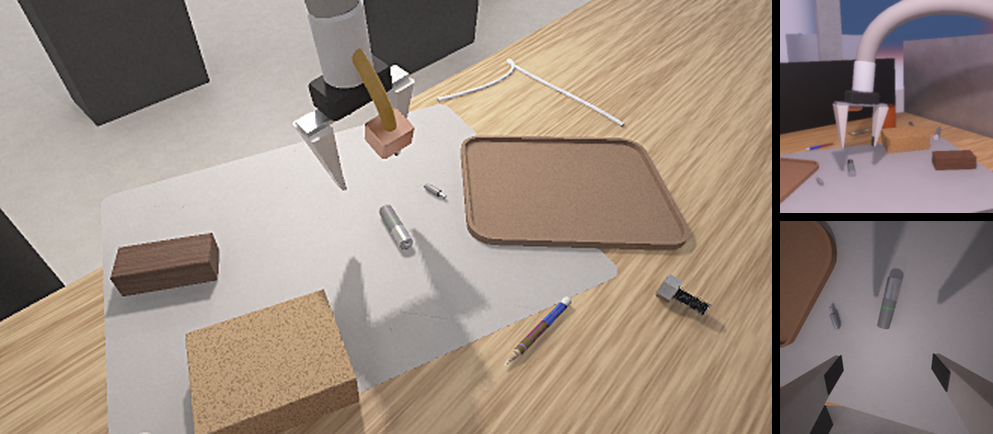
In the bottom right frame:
depth to the plug at <834, 318> ... 16 centimetres.
the battery at <888, 302> vs the point at <847, 303> farther ... The point at <847, 303>.
the point at <923, 297> depth estimate ... 14 centimetres.
range to the point at <958, 325> ... 15 centimetres.
camera proximity the point at <833, 323> vs the point at <800, 357> ... The point at <833, 323>.
range to the point at <828, 358> ... 20 centimetres.
depth reading for the point at <882, 330> ... 17 centimetres.
